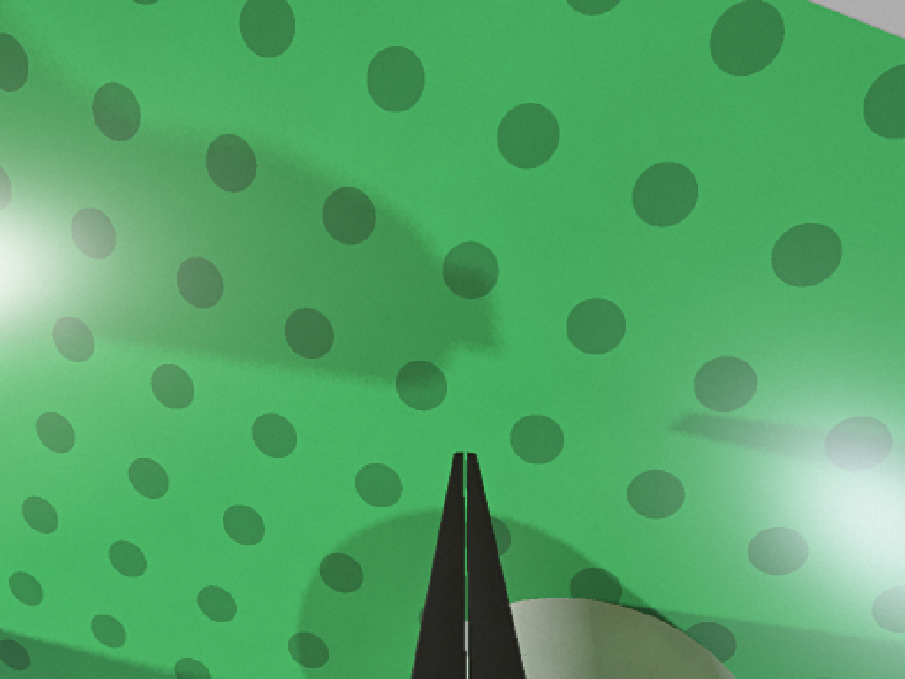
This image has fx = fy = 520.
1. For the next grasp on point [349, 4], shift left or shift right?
Left
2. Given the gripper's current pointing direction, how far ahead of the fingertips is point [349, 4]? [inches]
2.7in
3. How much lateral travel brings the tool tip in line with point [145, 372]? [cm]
10.3cm left
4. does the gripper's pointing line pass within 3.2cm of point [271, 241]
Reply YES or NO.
NO
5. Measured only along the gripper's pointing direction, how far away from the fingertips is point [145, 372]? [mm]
44mm
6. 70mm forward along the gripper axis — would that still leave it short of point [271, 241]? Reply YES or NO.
NO
